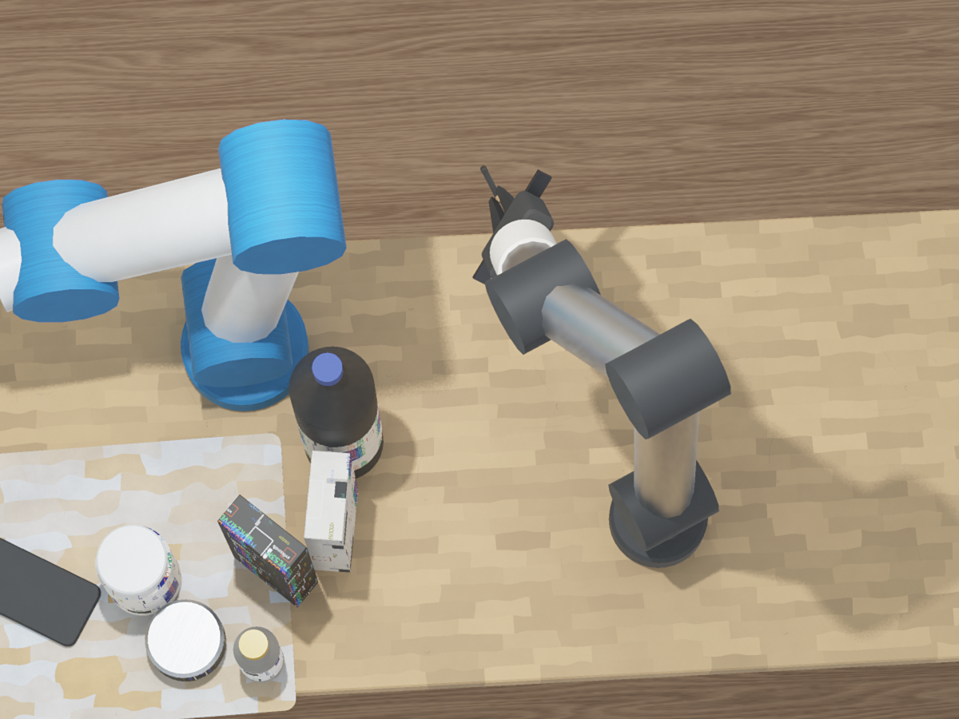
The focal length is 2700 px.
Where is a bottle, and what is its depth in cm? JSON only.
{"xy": [258, 654], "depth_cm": 281.5}
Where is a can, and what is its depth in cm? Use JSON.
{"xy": [185, 640], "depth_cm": 289.5}
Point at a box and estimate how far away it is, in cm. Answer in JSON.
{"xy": [268, 550], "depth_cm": 276.4}
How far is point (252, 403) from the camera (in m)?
2.97
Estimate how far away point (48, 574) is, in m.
2.94
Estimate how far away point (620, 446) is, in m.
2.99
